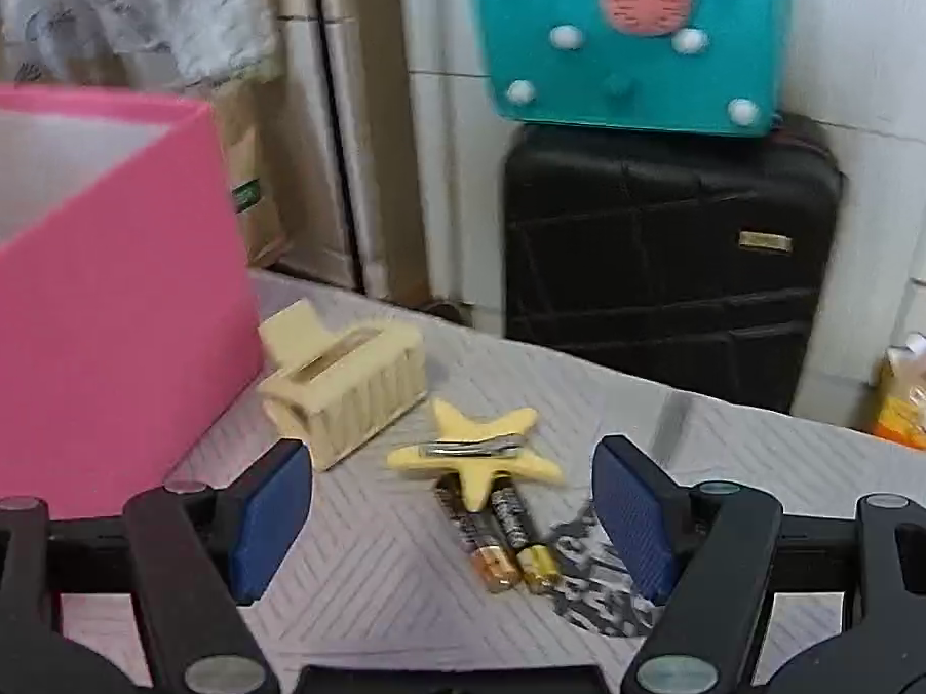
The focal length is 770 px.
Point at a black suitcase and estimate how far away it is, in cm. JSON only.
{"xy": [671, 260], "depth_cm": 76.1}
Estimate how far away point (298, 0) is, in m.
1.183
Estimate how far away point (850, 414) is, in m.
1.023
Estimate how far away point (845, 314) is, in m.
0.954
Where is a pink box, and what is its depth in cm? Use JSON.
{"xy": [73, 367], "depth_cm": 20.4}
